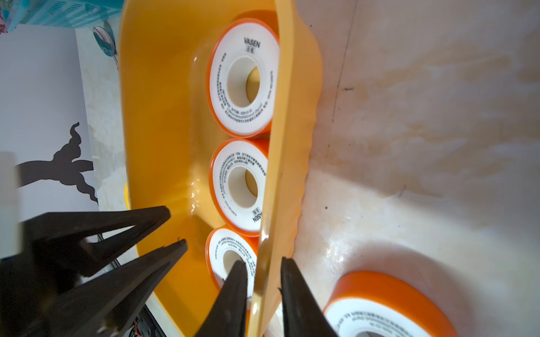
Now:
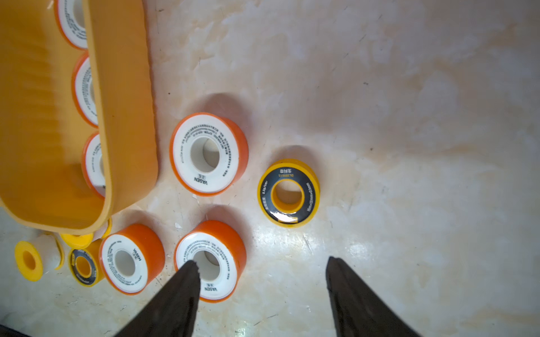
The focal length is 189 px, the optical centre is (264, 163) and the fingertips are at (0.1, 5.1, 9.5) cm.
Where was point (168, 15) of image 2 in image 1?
[359, 100]
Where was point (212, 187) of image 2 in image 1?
out of view
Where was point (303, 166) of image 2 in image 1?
out of view
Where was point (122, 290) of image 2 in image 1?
out of view
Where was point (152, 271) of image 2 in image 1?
out of view
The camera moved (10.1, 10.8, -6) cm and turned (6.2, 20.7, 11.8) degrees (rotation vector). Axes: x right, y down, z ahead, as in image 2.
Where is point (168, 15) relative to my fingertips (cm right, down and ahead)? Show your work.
Match in image 1: (359, 100)
Lens distortion: small
With the camera's turn undone = (359, 100) rotated by (-6.2, -20.7, -11.8) degrees = (272, 117)
Parallax in x = 272 - 168 = 104 px
Pixels from centre = 272 - 264 = 8 px
Depth = (focal length * move right - pixels from centre * move ahead) / parallax = (189 * 10.1 - 8 * (-6)) / 104 = (1908.9 - (-48)) / 104 = 1956.9 / 104 = 18.8 cm
Right of the camera ≈ -9.5 cm
Down from the camera ≈ -13.7 cm
From the fingertips = (right, down, depth) - fingertips = (-9.5, -13.7, 18.8) - (0.1, 5.1, 9.5) = (-9.6, -18.8, 9.3) cm
Between the fingers? no
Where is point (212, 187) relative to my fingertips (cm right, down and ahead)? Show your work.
Match in image 1: out of view, so can't triangulate
Depth ≈ 17.6 cm
Right of the camera = (x - centre x) * depth / focal length = (212 - 264) * 17.6 / 189 = -4.8 cm
Down from the camera = (y - centre y) * depth / focal length = (187 - 163) * 17.6 / 189 = 2.2 cm
From the fingertips = (right, down, depth) - fingertips = (-4.8, 2.2, 17.6) - (0.1, 5.1, 9.5) = (-4.9, -2.9, 8.1) cm
Between the fingers? no
